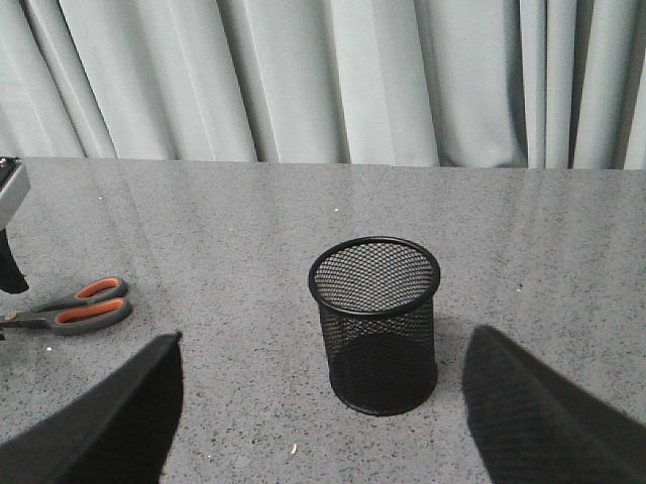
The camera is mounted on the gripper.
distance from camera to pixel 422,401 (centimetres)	35.3
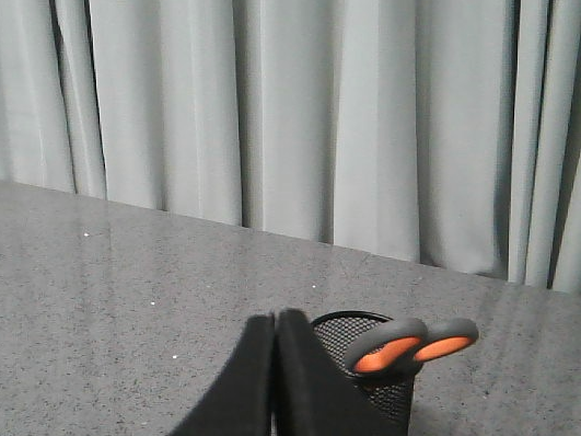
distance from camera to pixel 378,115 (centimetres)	71.7
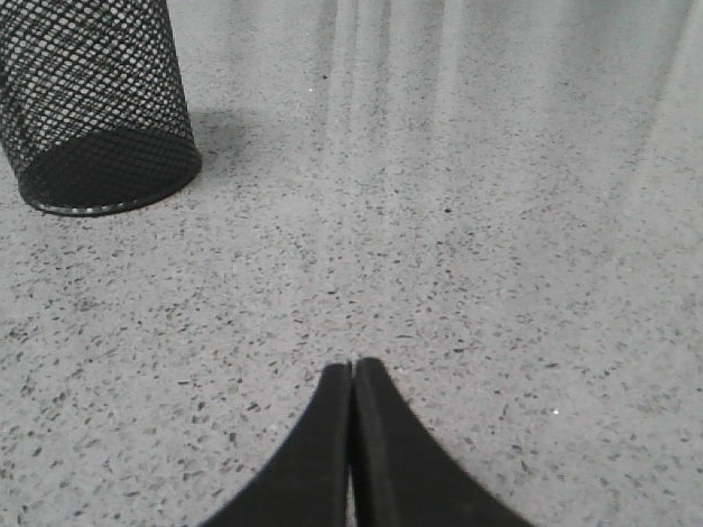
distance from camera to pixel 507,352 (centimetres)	17.4
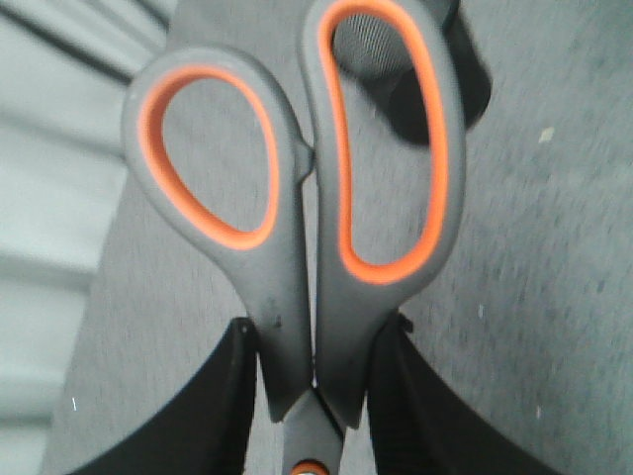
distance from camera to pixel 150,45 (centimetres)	64.0
